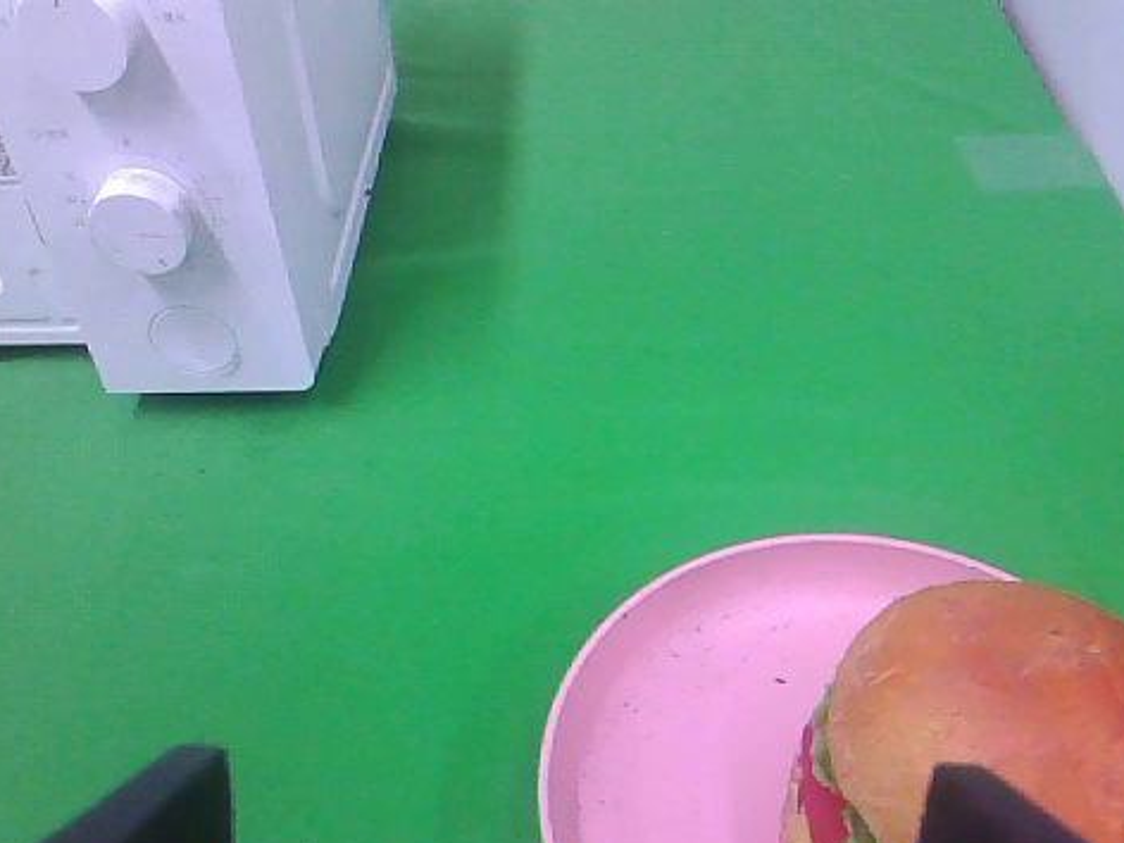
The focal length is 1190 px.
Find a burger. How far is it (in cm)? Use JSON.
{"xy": [1018, 679], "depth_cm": 31.5}
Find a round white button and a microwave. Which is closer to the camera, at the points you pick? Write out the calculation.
Round white button: pixel (75, 41), depth ≈ 39.1 cm
Microwave: pixel (134, 179), depth ≈ 43.6 cm
Comparison: 39.1 < 43.6
Answer: round white button
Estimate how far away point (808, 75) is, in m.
0.71
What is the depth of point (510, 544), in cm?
48.0
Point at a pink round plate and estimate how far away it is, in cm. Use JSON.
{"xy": [684, 703], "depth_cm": 42.4}
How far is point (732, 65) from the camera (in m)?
0.72
